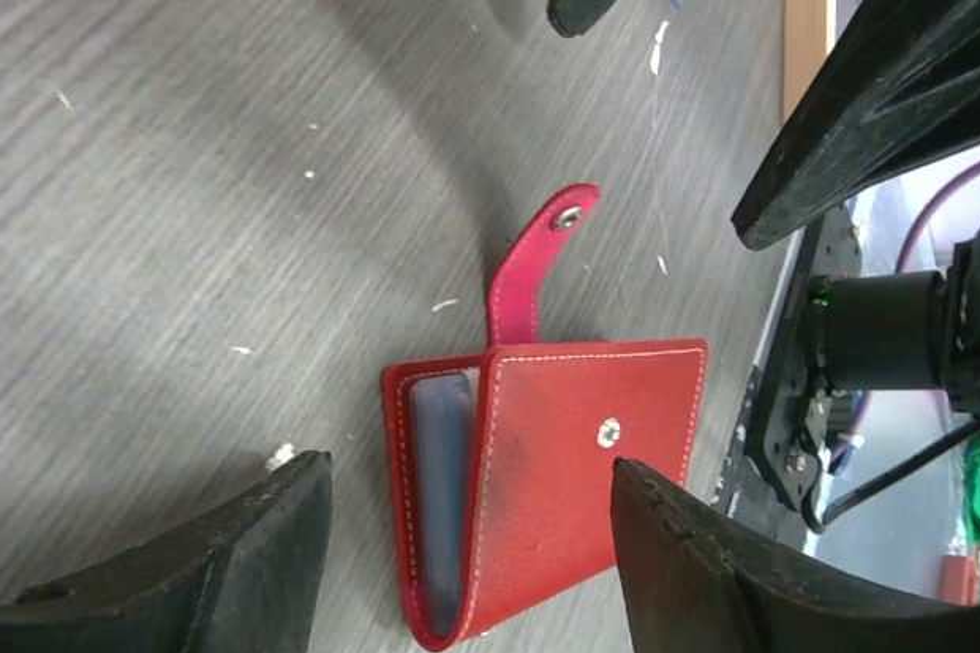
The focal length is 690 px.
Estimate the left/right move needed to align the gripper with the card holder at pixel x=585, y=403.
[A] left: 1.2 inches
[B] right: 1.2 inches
B

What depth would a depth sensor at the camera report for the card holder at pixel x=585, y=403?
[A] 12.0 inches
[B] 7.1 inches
B

